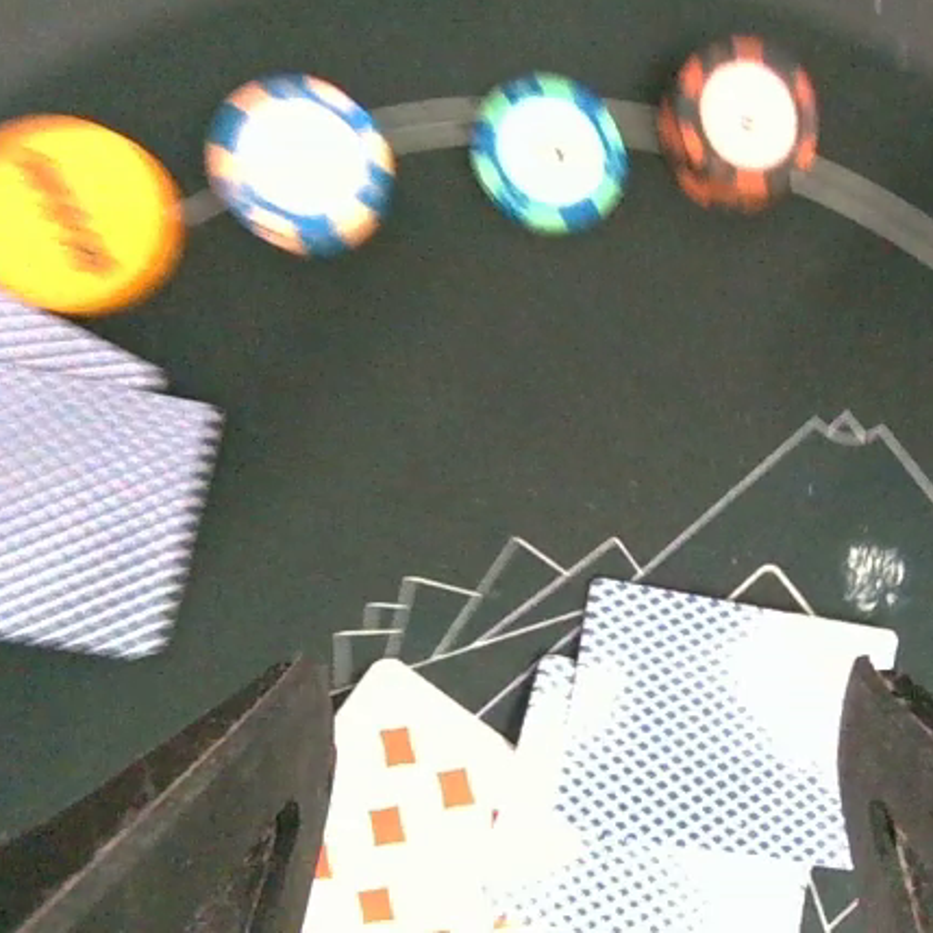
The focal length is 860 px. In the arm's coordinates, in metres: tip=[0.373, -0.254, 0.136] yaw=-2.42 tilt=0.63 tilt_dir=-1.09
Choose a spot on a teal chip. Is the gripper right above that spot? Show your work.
Teal chip: at (549, 151)
Spot straight below the gripper: (508, 624)
Error right in the image ≈ 0.008 m
Error up in the image ≈ 0.125 m
Image right, in the arm's axes = (cos(yaw), sin(yaw)) = (cos(-2.42), sin(-2.42)) = (-0.751, -0.661)
Image up, in the arm's axes = (-sin(yaw), cos(yaw)) = (0.661, -0.751)
Move = error right × image right + error up × image up = 0.008 × (-0.751, -0.661) + 0.125 × (0.661, -0.751) = (0.077, -0.099) m
Goal = tip + move = (0.373, -0.254) + (0.077, -0.099) = (0.450, -0.353) m
Length of the move = √(0.077² + (-0.099)²) = 0.125 m
Lined up (within 0.02 m)? 0.125 ≥ 0.02, so no
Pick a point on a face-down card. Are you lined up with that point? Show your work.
Face-down card: at (720, 727)
Spot straight below the gripper: (508, 624)
Error right in the image ≈ 0.056 m
Error up in the image ≈ -0.027 m
Image right, in the arm's axes = (cos(yaw), sin(yaw)) = (cos(-2.42), sin(-2.42)) = (-0.751, -0.661)
Image up, in the arm's axes = (-sin(yaw), cos(yaw)) = (0.661, -0.751)
Move = error right × image right + error up × image up = 0.056 × (-0.751, -0.661) + (-0.027) × (0.661, -0.751) = (-0.060, -0.017) m
Goal = tip + move = (0.373, -0.254) + (-0.060, -0.017) = (0.313, -0.271) m
Length of the move = √((-0.060)² + (-0.017)²) = 0.062 m
Lined up (within 0.02 m)? 0.062 ≥ 0.02, so no
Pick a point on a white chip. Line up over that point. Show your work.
White chip: at (301, 162)
Spot straight below the gripper: (508, 624)
Error right in the image ≈ -0.054 m
Error up in the image ≈ 0.113 m
Image right, in the arm's axes = (cos(yaw), sin(yaw)) = (cos(-2.42), sin(-2.42)) = (-0.751, -0.661)
Image up, in the arm's axes = (-sin(yaw), cos(yaw)) = (0.661, -0.751)
Move = error right × image right + error up × image up = -0.054 × (-0.751, -0.661) + 0.113 × (0.661, -0.751) = (0.115, -0.049) m
Goal = tip + move = (0.373, -0.254) + (0.115, -0.049) = (0.488, -0.303) m
Length of the move = √(0.115² + (-0.049)²) = 0.125 m
Lined up before moving (within 0.02 m)? 0.125 ≥ 0.02, so no
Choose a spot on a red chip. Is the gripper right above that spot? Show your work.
Red chip: at (742, 118)
Spot straight below the gripper: (508, 624)
Error right in the image ≈ 0.059 m
Error up in the image ≈ 0.133 m
Image right, in the arm's axes = (cos(yaw), sin(yaw)) = (cos(-2.42), sin(-2.42)) = (-0.751, -0.661)
Image up, in the arm's axes = (-sin(yaw), cos(yaw)) = (0.661, -0.751)
Move = error right × image right + error up × image up = 0.059 × (-0.751, -0.661) + 0.133 × (0.661, -0.751) = (0.044, -0.139) m
Goal = tip + move = (0.373, -0.254) + (0.044, -0.139) = (0.417, -0.393) m
Length of the move = √(0.044² + (-0.139)²) = 0.146 m
Lined up (within 0.02 m)? 0.146 ≥ 0.02, so no
